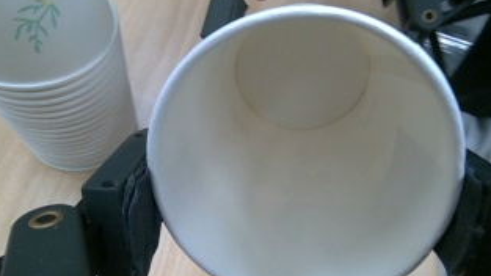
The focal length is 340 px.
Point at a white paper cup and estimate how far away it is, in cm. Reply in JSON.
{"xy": [306, 138], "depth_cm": 14.8}
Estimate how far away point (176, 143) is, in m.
0.09
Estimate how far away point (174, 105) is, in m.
0.08
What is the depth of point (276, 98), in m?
0.14
